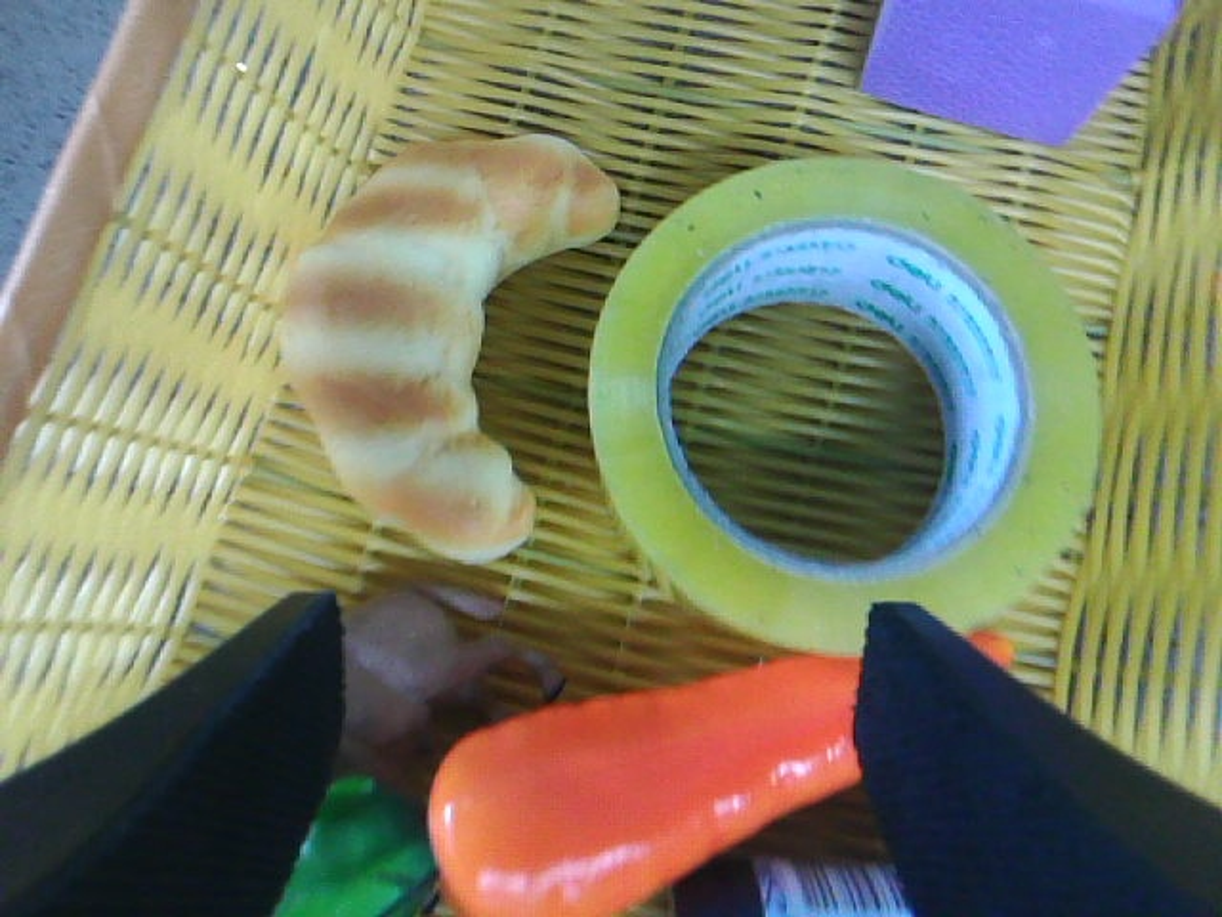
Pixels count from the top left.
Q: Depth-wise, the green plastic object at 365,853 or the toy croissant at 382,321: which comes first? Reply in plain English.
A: Between the green plastic object at 365,853 and the toy croissant at 382,321, the lens is nearest to the green plastic object.
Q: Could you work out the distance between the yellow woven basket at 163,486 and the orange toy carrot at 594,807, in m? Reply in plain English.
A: Straight-line distance, the yellow woven basket at 163,486 to the orange toy carrot at 594,807: 0.124 metres.
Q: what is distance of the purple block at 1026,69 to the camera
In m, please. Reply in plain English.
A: The purple block at 1026,69 is at a depth of 0.239 metres.
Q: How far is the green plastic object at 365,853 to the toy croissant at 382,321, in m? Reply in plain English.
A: The estimated distance from the toy croissant at 382,321 to the green plastic object at 365,853 is 0.113 metres.
